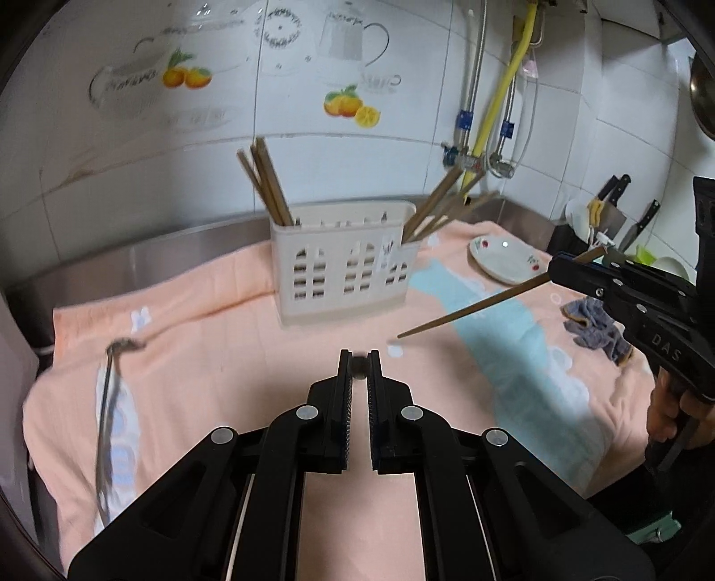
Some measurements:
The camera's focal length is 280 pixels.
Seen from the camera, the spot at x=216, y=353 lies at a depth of 29.3 centimetres.
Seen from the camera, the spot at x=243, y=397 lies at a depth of 25.5 centimetres.
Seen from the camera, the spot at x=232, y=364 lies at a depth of 28.4 centimetres.
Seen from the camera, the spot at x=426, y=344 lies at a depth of 35.4 centimetres.
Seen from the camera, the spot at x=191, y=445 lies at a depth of 19.6 centimetres.
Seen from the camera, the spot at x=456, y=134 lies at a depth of 46.9 centimetres.
